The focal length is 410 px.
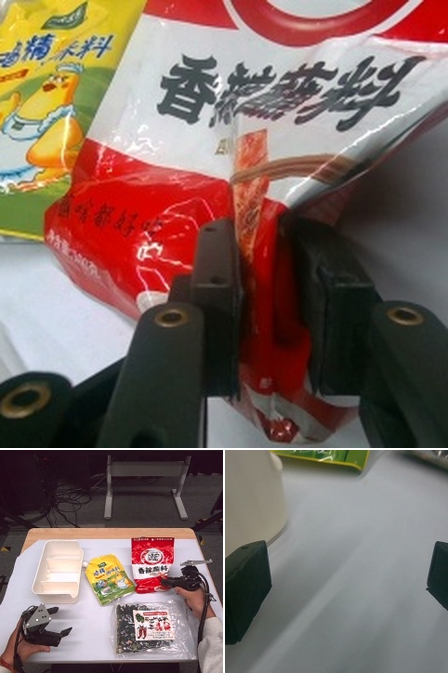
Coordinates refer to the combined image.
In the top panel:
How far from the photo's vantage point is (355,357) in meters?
0.07

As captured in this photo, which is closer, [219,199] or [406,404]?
[406,404]

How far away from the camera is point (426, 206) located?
13.3cm

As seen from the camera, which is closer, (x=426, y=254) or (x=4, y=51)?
(x=426, y=254)

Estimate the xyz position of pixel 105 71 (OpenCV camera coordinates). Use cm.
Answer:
(-6.1, -7.8, 20.9)

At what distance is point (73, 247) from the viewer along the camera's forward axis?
139mm

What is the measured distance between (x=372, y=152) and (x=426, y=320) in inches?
1.23

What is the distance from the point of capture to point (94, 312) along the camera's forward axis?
0.16 metres

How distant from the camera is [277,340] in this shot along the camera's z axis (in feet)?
0.26

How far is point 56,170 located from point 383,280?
5.57 inches

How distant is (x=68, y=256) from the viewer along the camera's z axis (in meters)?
0.15

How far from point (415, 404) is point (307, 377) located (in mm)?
31

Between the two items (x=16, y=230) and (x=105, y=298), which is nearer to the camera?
(x=105, y=298)

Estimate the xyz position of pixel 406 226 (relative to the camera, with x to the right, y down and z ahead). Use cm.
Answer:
(6.0, 0.1, 13.1)

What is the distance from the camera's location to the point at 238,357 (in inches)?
2.94

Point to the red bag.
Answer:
[275,152]

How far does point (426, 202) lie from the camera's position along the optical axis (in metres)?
0.13

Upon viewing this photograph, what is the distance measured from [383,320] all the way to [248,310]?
0.086ft
